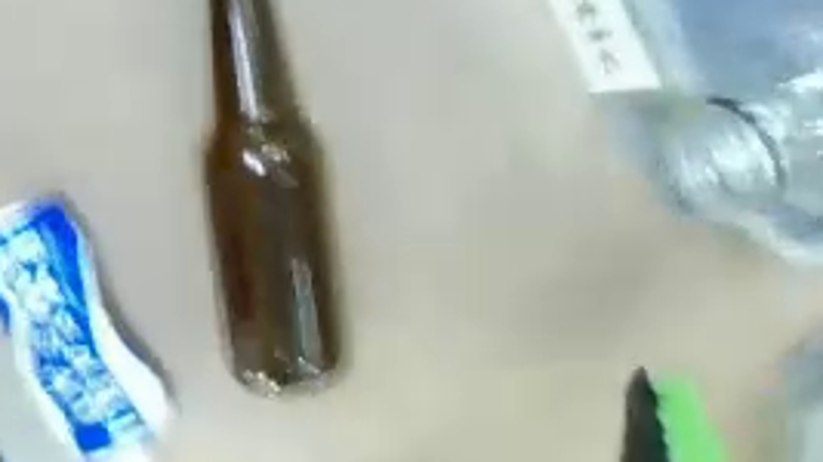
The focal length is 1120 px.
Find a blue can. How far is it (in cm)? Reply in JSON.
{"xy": [109, 401], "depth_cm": 50.6}
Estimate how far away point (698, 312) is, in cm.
48.3
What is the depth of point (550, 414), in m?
0.505
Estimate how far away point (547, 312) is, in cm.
49.9
